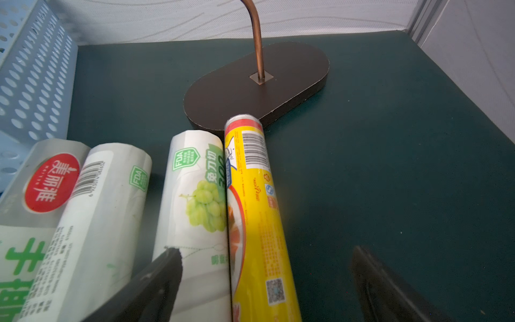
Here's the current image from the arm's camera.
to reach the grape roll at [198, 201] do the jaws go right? no
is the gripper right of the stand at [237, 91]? yes
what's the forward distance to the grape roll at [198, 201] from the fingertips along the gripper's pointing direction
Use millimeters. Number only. 44
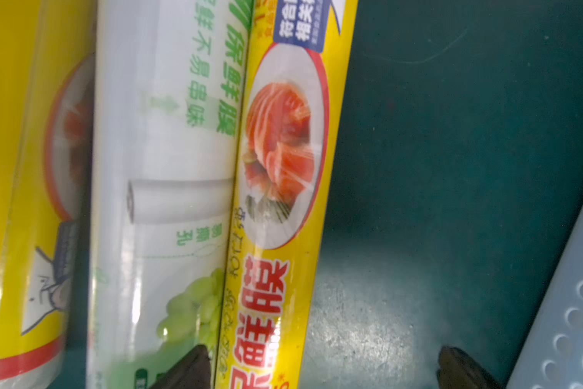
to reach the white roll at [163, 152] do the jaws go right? no
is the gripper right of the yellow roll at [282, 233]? yes
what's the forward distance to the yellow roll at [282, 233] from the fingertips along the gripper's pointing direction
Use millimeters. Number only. 20
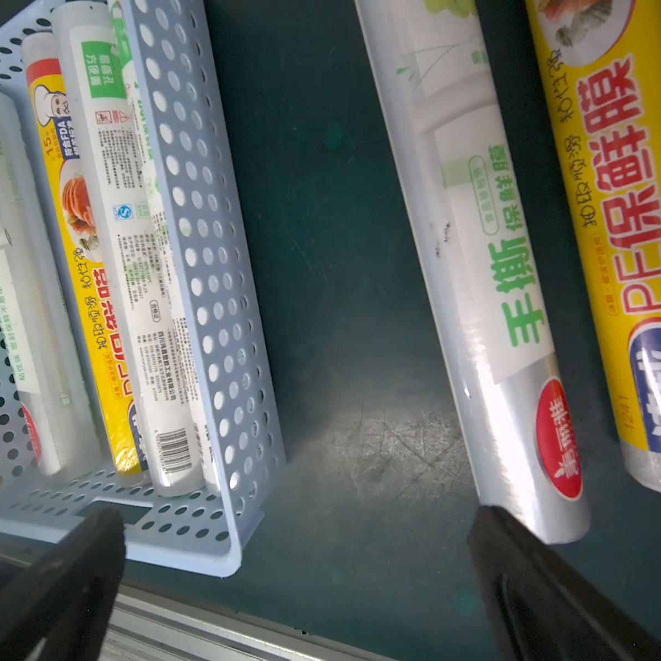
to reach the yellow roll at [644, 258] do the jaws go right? yes
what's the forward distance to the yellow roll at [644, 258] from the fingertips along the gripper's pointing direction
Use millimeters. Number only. 81
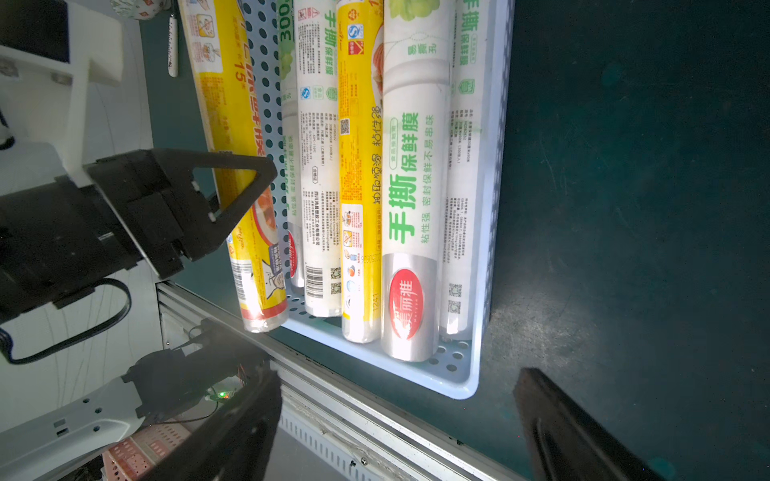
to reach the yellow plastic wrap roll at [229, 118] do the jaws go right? no
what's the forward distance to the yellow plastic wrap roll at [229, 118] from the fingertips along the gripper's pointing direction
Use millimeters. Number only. 145
